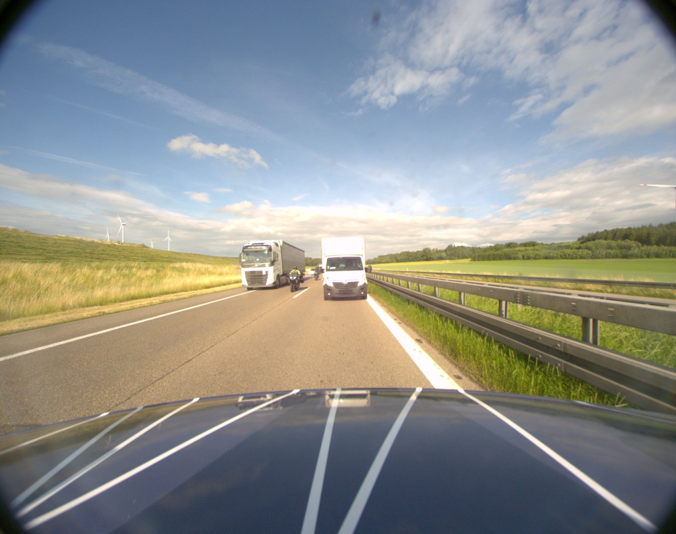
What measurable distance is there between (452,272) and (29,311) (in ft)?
131

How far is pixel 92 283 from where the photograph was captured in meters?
20.0

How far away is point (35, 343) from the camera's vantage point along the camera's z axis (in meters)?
6.10

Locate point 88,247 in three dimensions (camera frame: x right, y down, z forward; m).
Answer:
(-53.27, -4.82, 50.42)

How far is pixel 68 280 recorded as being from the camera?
59.2 feet

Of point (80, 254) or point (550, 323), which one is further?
point (80, 254)

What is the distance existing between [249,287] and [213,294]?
242 centimetres

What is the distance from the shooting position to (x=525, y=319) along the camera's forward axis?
9.87ft

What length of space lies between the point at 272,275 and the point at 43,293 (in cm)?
1340

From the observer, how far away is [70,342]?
5990mm

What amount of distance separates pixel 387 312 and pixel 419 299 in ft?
5.39

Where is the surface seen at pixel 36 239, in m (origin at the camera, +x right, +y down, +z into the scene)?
(-60.25, -6.00, 47.30)

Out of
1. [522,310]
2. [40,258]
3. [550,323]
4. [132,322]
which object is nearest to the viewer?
[550,323]

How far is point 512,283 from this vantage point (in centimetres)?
2188

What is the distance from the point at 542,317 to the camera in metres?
2.73

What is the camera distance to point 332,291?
10.3 meters

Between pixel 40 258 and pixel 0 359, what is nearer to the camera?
pixel 0 359

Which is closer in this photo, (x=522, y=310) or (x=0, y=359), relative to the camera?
(x=522, y=310)

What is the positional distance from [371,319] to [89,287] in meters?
21.4

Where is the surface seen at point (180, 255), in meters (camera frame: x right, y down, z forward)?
(-50.73, -4.57, 76.05)

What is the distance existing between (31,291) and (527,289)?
30.9 meters

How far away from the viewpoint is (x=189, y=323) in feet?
25.0

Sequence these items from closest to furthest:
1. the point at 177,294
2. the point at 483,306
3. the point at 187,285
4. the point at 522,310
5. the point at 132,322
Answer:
1. the point at 522,310
2. the point at 483,306
3. the point at 132,322
4. the point at 177,294
5. the point at 187,285
